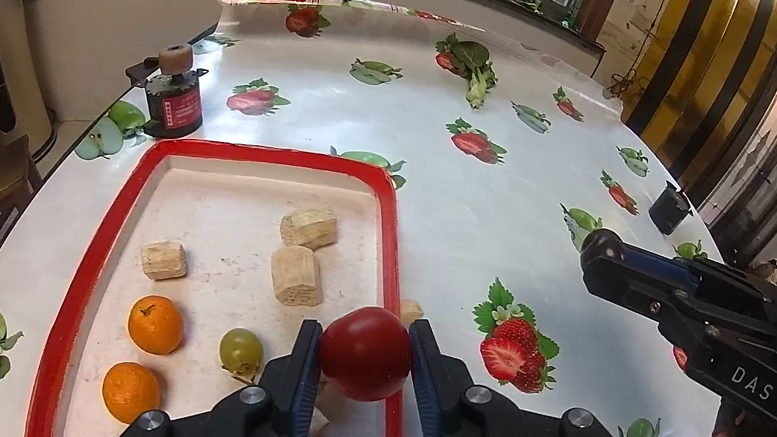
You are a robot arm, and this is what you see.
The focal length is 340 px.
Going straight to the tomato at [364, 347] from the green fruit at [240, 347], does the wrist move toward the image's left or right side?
right
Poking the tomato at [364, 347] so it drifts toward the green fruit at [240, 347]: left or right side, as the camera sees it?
right
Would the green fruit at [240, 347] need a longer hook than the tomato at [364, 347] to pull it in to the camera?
yes
